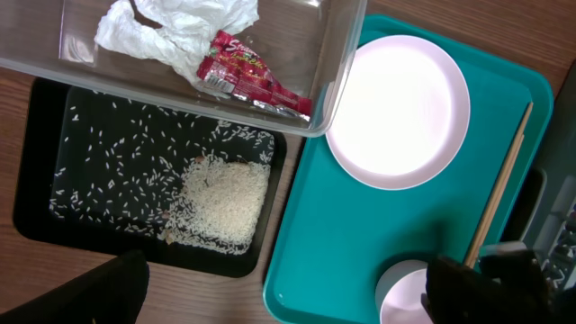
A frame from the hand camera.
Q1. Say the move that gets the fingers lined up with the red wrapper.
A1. Left 4.1cm, up 1.5cm

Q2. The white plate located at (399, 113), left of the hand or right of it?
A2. Right

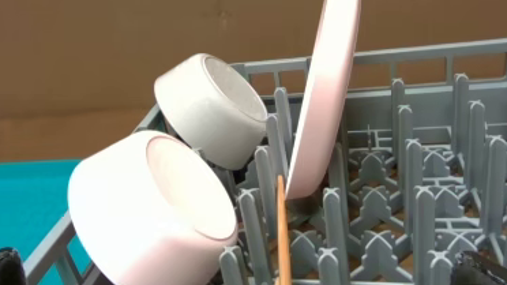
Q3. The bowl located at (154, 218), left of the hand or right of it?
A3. Left

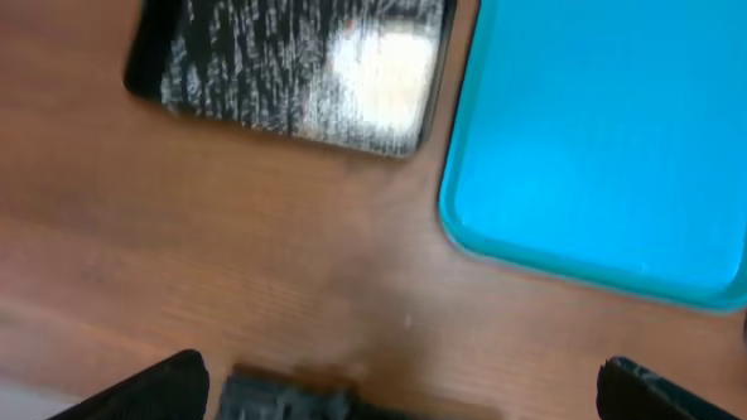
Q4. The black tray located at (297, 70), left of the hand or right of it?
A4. Left

